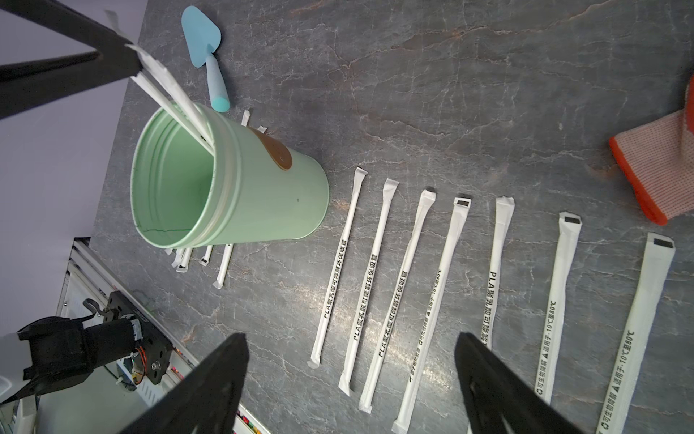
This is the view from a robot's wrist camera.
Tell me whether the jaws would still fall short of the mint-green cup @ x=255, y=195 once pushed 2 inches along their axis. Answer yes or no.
yes

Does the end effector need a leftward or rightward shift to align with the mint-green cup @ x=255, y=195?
left

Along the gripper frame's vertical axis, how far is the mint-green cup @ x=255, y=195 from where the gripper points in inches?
up by 0.4 inches

